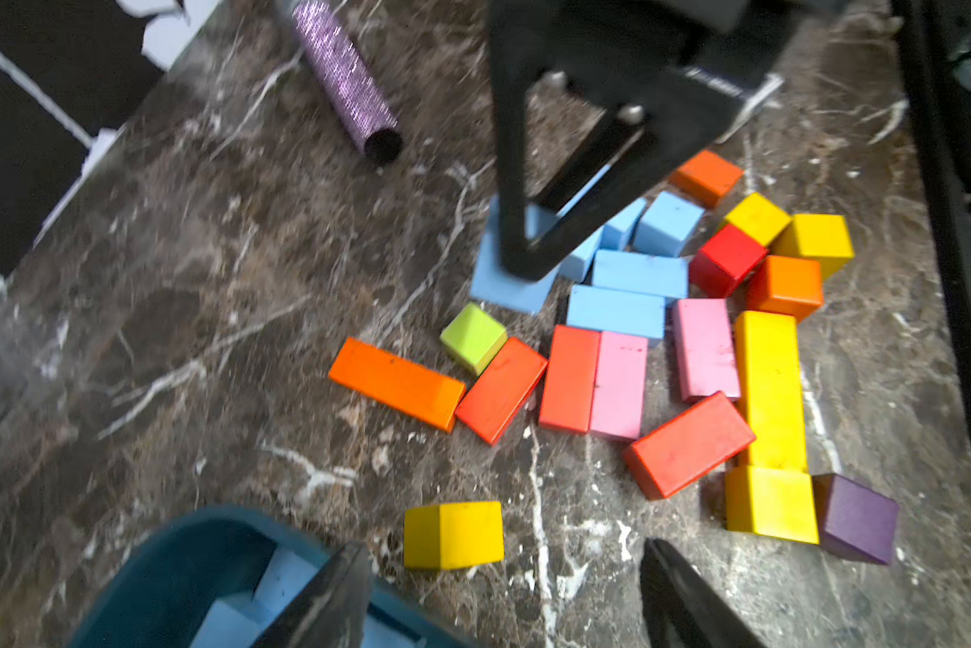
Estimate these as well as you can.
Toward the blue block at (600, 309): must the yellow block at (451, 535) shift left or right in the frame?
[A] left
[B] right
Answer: B
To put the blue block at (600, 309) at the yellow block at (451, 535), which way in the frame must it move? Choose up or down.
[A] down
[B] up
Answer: A
